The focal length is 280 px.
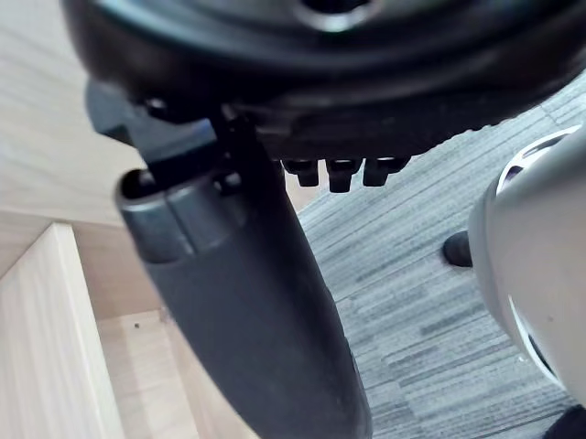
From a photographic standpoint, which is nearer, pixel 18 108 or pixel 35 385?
pixel 18 108

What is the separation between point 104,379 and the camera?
0.870ft

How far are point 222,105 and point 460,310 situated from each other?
2.012ft

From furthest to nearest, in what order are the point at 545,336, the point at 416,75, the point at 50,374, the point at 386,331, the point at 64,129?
the point at 386,331 → the point at 50,374 → the point at 64,129 → the point at 545,336 → the point at 416,75

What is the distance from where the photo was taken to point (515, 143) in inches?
20.78

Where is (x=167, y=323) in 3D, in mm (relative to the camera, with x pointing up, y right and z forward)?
(-269, -354, 744)

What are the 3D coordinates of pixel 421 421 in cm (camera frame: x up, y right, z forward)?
(-38.7, 23.9, 54.1)

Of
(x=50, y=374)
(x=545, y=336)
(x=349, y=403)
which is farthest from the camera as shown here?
(x=50, y=374)

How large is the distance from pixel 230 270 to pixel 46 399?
363mm

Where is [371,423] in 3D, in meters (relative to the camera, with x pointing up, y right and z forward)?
(-0.067, 0.024, 0.093)

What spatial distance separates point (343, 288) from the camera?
2.078ft

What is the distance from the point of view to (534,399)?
0.474m

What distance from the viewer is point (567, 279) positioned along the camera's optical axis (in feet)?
0.475

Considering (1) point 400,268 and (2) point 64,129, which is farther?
(1) point 400,268

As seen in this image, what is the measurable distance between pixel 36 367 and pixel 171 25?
1.278ft

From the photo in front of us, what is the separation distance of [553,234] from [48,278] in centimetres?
41.7

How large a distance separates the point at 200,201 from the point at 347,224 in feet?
2.017

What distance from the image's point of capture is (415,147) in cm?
7.0

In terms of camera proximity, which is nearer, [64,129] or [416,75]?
[416,75]

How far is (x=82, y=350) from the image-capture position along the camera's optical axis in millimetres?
259

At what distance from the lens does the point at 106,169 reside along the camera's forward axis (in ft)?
0.879

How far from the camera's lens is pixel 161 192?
45 millimetres

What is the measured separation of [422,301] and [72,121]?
0.600 m
